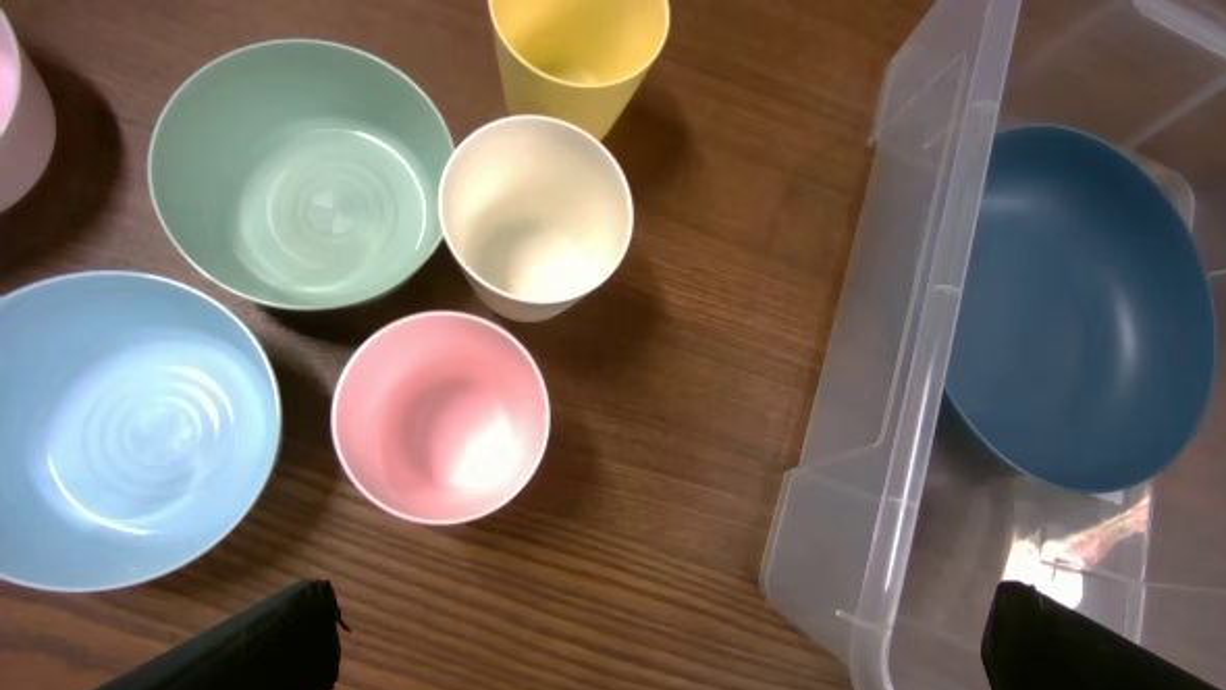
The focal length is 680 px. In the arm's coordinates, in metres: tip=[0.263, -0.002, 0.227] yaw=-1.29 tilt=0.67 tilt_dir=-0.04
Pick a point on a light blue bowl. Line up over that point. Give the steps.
Light blue bowl: pixel (140, 404)
Going straight down, the gripper lands at: (542, 525)
Gap right in the image ~ -0.177 m
Gap up in the image ~ 0.052 m
Image right, in the arm's axes = (cos(yaw), sin(yaw)) = (cos(-1.29), sin(-1.29)) = (0.277, -0.961)
Image up, in the arm's axes = (-sin(yaw), cos(yaw)) = (0.961, 0.277)
Move = gap right * image right + gap up * image up = -0.177 * (0.277, -0.961) + 0.052 * (0.961, 0.277) = (0.001, 0.185) m
Goal = tip + move = (0.263, -0.002) + (0.001, 0.185) = (0.264, 0.183) m
Length of the move = sqrt(0.001**2 + 0.185**2) = 0.185 m
Lined up already (within 0.02 m)? 0.185 >= 0.02, so no
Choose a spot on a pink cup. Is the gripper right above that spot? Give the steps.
Pink cup: pixel (441, 402)
Going straight down, the gripper lands at: (542, 525)
Gap right in the image ~ -0.049 m
Gap up in the image ~ 0.057 m
Image right, in the arm's axes = (cos(yaw), sin(yaw)) = (cos(-1.29), sin(-1.29)) = (0.277, -0.961)
Image up, in the arm's axes = (-sin(yaw), cos(yaw)) = (0.961, 0.277)
Move = gap right * image right + gap up * image up = -0.049 * (0.277, -0.961) + 0.057 * (0.961, 0.277) = (0.041, 0.063) m
Goal = tip + move = (0.263, -0.002) + (0.041, 0.063) = (0.304, 0.061) m
Length of the move = sqrt(0.041**2 + 0.063**2) = 0.075 m
Lined up (within 0.02 m)? 0.075 >= 0.02, so no
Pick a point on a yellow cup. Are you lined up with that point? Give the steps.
Yellow cup: pixel (578, 44)
Going straight down, the gripper lands at: (542, 525)
Gap right in the image ~ 0.006 m
Gap up in the image ~ 0.246 m
Image right, in the arm's axes = (cos(yaw), sin(yaw)) = (cos(-1.29), sin(-1.29)) = (0.277, -0.961)
Image up, in the arm's axes = (-sin(yaw), cos(yaw)) = (0.961, 0.277)
Move = gap right * image right + gap up * image up = 0.006 * (0.277, -0.961) + 0.246 * (0.961, 0.277) = (0.238, 0.062) m
Goal = tip + move = (0.263, -0.002) + (0.238, 0.062) = (0.501, 0.060) m
Length of the move = sqrt(0.238**2 + 0.062**2) = 0.246 m
Lined up (within 0.02 m)? 0.246 >= 0.02, so no
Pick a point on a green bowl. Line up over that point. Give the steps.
Green bowl: pixel (302, 142)
Going straight down, the gripper lands at: (542, 525)
Gap right in the image ~ -0.123 m
Gap up in the image ~ 0.181 m
Image right, in the arm's axes = (cos(yaw), sin(yaw)) = (cos(-1.29), sin(-1.29)) = (0.277, -0.961)
Image up, in the arm's axes = (-sin(yaw), cos(yaw)) = (0.961, 0.277)
Move = gap right * image right + gap up * image up = -0.123 * (0.277, -0.961) + 0.181 * (0.961, 0.277) = (0.140, 0.168) m
Goal = tip + move = (0.263, -0.002) + (0.140, 0.168) = (0.403, 0.166) m
Length of the move = sqrt(0.140**2 + 0.168**2) = 0.219 m
Lined up already (within 0.02 m)? 0.219 >= 0.02, so no
